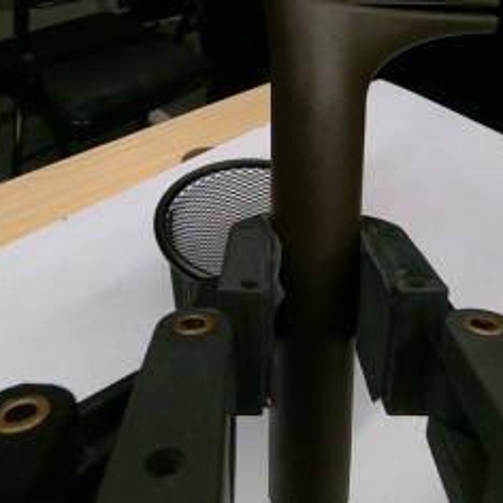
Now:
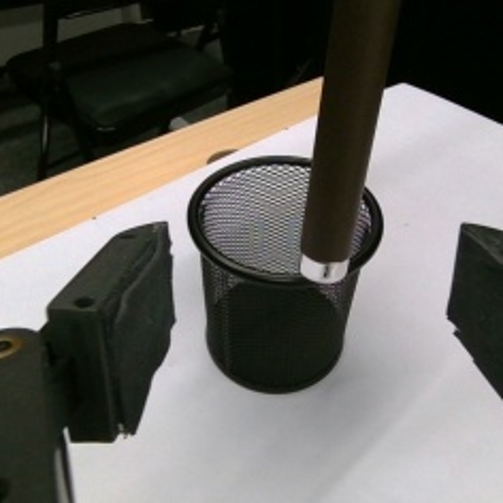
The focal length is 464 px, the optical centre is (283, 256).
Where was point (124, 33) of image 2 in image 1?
[100, 23]
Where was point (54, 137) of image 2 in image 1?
[28, 130]
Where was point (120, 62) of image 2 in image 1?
[95, 54]
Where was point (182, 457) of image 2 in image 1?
hidden
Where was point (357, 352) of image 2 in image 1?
hidden
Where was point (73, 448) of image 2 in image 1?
hidden
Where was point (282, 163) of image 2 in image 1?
[252, 166]
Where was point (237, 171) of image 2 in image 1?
[206, 175]
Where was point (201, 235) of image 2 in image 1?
[167, 242]
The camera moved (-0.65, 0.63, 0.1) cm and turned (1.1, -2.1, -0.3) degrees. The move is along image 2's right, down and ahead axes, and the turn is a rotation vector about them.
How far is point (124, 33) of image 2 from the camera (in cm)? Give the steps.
Same point in image 1: (100, 23)
Lens distortion: small
Corrected for the turn = (100, 23) rotated by (-1.1, 2.1, 0.3) degrees = (122, 36)
Parallax in y = 36 - 33 = 3 px, too small to triangulate
Depth by eye: about 115.4 cm
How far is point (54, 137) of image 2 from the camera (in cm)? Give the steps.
Same point in image 1: (28, 130)
Lens distortion: small
Corrected for the turn = (28, 130) rotated by (-1.1, 2.1, 0.3) degrees = (52, 141)
Parallax in y = 141 - 137 = 4 px, too small to triangulate
Depth by eye: about 143.3 cm
